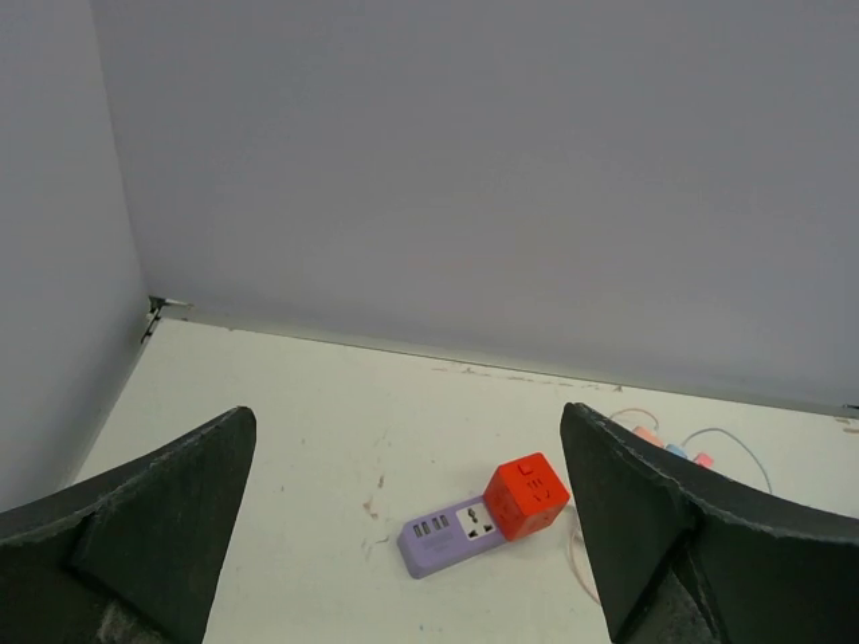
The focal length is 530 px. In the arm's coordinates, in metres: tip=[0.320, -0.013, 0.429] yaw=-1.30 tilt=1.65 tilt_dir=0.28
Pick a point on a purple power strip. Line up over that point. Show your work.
Purple power strip: pixel (439, 540)
Going straight down, the gripper lands: below the picture
Error right in the picture ≈ 0.095 m
Error up in the picture ≈ 0.142 m
Picture right, in the arm's axes = (cos(yaw), sin(yaw)) = (cos(-1.30), sin(-1.30)) = (0.267, -0.964)
Picture up, in the arm's axes = (-sin(yaw), cos(yaw)) = (0.964, 0.267)
Move = error right × picture right + error up × picture up = 0.095 × (0.267, -0.964) + 0.142 × (0.964, 0.267) = (0.162, -0.054) m
Goal = tip + move = (0.320, -0.013) + (0.162, -0.054) = (0.482, -0.067) m
Distance to move = √(0.162² + (-0.054)²) = 0.171 m
Lined up before the move (within 0.02 m)? 0.171 ≥ 0.02, so no
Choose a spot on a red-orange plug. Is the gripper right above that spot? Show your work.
Red-orange plug: pixel (526, 495)
Going straight down, the gripper lands: below the picture
Error right in the picture ≈ 0.171 m
Error up in the picture ≈ 0.166 m
Picture right, in the arm's axes = (cos(yaw), sin(yaw)) = (cos(-1.30), sin(-1.30)) = (0.267, -0.964)
Picture up, in the arm's axes = (-sin(yaw), cos(yaw)) = (0.964, 0.267)
Move = error right × picture right + error up × picture up = 0.171 × (0.267, -0.964) + 0.166 × (0.964, 0.267) = (0.206, -0.121) m
Goal = tip + move = (0.320, -0.013) + (0.206, -0.121) = (0.526, -0.134) m
Distance to move = √(0.206² + (-0.121)²) = 0.239 m
Lined up (within 0.02 m)? 0.239 ≥ 0.02, so no
